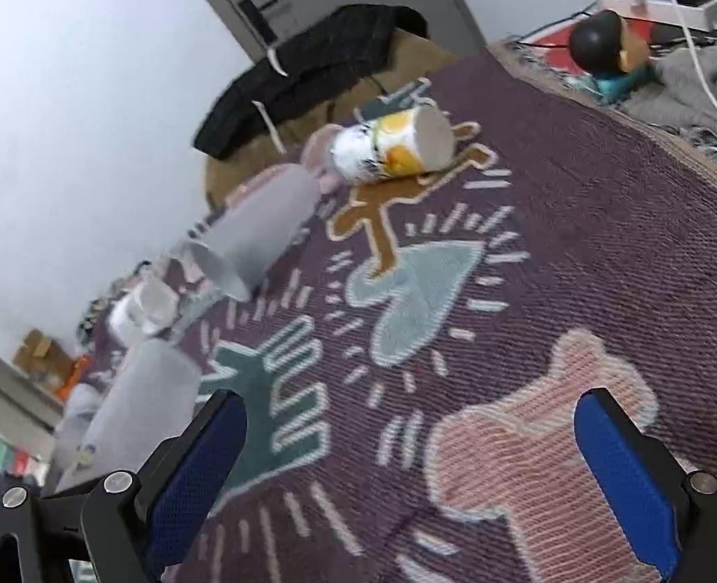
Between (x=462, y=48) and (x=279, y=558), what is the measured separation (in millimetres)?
1893

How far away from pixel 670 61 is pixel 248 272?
0.426m

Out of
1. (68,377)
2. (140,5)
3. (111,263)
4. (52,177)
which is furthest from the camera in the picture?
(68,377)

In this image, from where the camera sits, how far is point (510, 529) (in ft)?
0.512

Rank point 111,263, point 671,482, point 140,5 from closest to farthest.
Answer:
point 671,482
point 140,5
point 111,263

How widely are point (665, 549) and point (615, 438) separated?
0.110ft

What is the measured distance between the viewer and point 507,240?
0.272 metres

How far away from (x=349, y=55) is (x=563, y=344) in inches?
24.19

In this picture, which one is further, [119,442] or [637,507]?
[119,442]

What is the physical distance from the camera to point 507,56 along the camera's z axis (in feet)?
1.461

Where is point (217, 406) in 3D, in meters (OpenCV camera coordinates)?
(-0.038, 0.030, 0.105)

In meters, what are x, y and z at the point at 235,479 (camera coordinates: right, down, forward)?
(-0.091, 0.134, 0.274)

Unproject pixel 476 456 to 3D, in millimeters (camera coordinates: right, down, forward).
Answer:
(55, 81, 188)

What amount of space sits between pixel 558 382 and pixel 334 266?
0.233 metres

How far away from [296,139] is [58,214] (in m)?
1.734

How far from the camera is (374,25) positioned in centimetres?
58.6

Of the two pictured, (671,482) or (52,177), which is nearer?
(671,482)

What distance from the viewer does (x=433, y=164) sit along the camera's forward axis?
0.365 metres

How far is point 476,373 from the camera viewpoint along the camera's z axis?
0.717 ft

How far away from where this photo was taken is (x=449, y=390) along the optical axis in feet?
0.728

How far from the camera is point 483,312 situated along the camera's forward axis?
0.244m

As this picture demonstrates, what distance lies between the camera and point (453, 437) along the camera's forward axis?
0.201m

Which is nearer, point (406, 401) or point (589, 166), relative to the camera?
point (406, 401)
